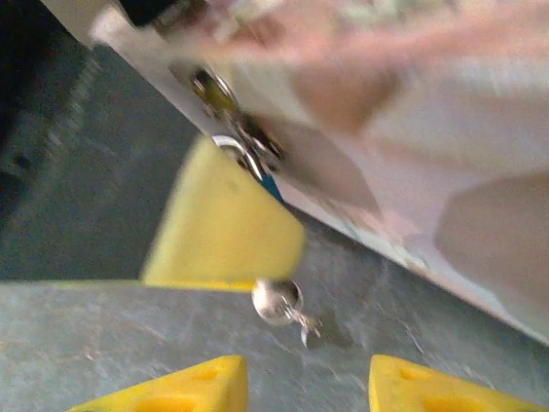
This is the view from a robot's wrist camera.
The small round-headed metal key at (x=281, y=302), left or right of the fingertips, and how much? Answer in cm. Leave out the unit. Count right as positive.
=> -0.8
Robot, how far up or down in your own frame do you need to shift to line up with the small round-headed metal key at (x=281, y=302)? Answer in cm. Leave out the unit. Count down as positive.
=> -0.6
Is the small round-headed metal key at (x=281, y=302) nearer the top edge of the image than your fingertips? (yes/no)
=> yes
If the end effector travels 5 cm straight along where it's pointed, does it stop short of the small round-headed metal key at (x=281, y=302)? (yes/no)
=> no
